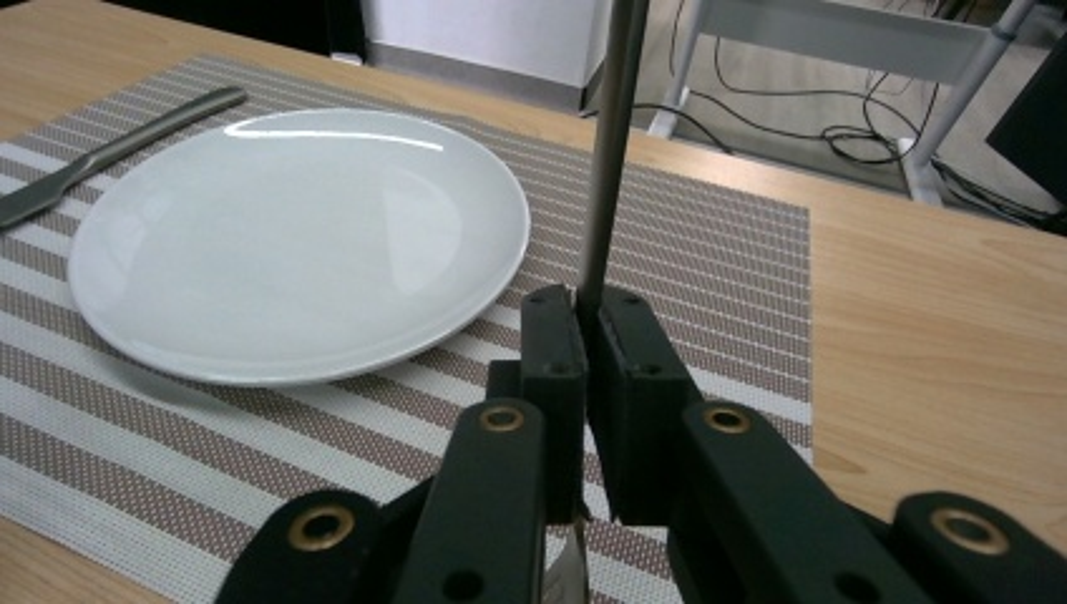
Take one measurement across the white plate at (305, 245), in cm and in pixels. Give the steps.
True size ≈ 19.4 cm
Edge pixels: (74, 247), (524, 247)
Size in the image = 524 − 74 = 450 px
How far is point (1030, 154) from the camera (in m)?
1.30
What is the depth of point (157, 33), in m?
0.43
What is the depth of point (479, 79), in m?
1.77
